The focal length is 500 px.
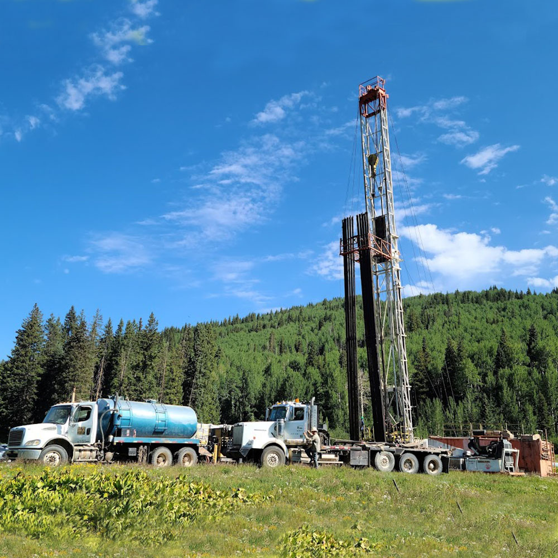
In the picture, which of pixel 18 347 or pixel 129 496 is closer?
pixel 129 496

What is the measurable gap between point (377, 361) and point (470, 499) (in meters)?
13.5

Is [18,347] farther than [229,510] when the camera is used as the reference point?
Yes

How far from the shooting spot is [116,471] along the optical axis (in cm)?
1648

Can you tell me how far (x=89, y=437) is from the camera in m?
21.2

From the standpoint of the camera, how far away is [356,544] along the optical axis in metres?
11.4

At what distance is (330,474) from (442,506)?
4.74 meters

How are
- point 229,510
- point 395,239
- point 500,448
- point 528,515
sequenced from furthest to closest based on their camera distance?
1. point 395,239
2. point 500,448
3. point 528,515
4. point 229,510

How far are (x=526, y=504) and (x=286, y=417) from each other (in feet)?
34.8

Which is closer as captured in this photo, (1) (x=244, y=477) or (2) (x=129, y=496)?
(2) (x=129, y=496)

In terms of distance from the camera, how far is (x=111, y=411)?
2208cm

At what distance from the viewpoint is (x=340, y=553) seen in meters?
10.4

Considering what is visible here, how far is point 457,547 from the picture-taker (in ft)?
41.5

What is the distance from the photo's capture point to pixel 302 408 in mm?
24516

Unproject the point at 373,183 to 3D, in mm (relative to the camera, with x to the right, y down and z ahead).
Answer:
(6806, -6887, 36312)

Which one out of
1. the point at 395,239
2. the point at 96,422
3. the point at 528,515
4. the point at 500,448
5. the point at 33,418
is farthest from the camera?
the point at 33,418

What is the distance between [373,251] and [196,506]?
2328cm

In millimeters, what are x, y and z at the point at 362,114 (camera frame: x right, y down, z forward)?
(6387, -12541, 38156)

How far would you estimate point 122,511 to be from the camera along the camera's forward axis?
1113 cm

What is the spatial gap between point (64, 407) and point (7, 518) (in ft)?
40.1

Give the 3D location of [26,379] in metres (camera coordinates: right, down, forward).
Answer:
(-35.11, 14.00, 69.75)

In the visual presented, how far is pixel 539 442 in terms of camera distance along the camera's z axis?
2980cm

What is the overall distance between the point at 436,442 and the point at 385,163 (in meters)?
19.4
